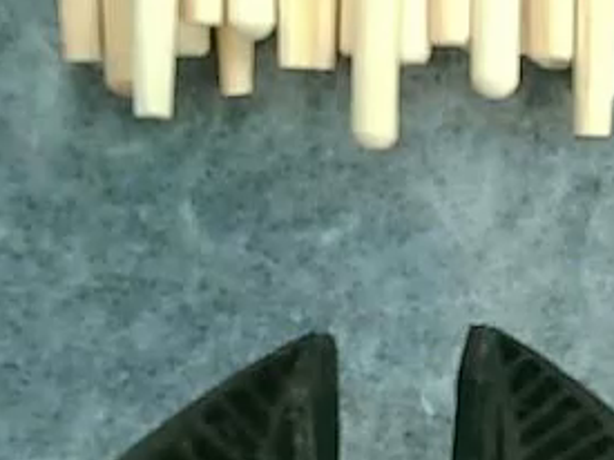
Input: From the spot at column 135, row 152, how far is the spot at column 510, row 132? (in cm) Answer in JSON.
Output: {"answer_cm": 4.8}
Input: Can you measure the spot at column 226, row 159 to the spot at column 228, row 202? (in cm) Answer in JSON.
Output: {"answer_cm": 0.5}
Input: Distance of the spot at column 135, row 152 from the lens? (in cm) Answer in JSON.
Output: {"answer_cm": 12.7}
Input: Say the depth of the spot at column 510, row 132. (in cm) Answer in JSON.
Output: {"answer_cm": 12.8}
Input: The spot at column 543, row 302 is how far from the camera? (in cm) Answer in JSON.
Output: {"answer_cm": 13.1}
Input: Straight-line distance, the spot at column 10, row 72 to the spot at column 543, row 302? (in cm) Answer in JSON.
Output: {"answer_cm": 7.3}
